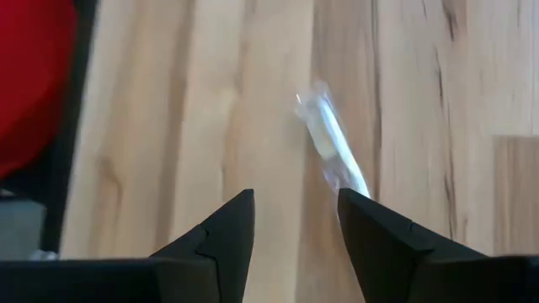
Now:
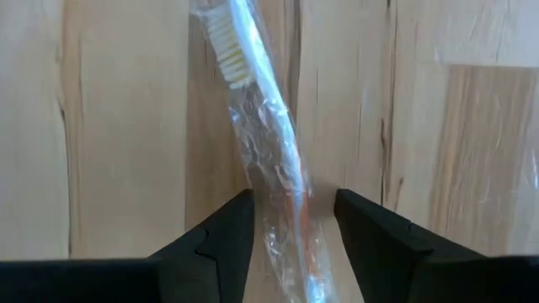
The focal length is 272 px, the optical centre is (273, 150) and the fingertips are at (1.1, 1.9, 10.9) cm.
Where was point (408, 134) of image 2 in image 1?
[467, 186]
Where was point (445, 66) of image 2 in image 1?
[490, 136]
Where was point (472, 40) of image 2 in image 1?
[509, 116]
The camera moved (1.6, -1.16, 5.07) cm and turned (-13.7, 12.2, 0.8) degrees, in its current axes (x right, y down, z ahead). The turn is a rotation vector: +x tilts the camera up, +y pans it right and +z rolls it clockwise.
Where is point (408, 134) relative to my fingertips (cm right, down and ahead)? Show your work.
In image 1: (467, 186)
Lens distortion: small, but there's too little parallax to triangulate reliably
Estimated depth: about 9.7 cm
Right of the camera = (x - centre x) * depth / focal length = (408 - 273) * 9.7 / 272 = 4.8 cm
Down from the camera = (y - centre y) * depth / focal length = (134 - 150) * 9.7 / 272 = -0.6 cm
From the fingertips = (right, down, depth) - fingertips = (4.8, -0.6, 9.7) - (1.1, 1.9, 10.9) = (3.7, -2.5, -1.2) cm
Would closing now pinch that exact spot? no
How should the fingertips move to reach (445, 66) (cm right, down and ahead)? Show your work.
In image 1: (490, 136)
Lens distortion: small
Without the rotation = (490, 136) rotated by (13.7, -12.2, -0.8) degrees = (413, 72)
Parallax in x = 413 - 445 = -32 px
Pixels from centre = 413 - 273 = 140 px
Depth = (focal length * move right - pixels from centre * move ahead) / parallax = (272 * 1.6 - 140 * 5.07) / (-32) = (435.2 - 709.8) / (-32) = -274.6 / (-32) = 8.6 cm
Right of the camera = (x - centre x) * depth / focal length = (445 - 273) * 8.6 / 272 = 5.4 cm
Down from the camera = (y - centre y) * depth / focal length = (66 - 150) * 8.6 / 272 = -2.7 cm
From the fingertips = (right, down, depth) - fingertips = (5.4, -2.7, 8.6) - (1.1, 1.9, 10.9) = (4.3, -4.6, -2.3) cm
Would closing now pinch that exact spot? no
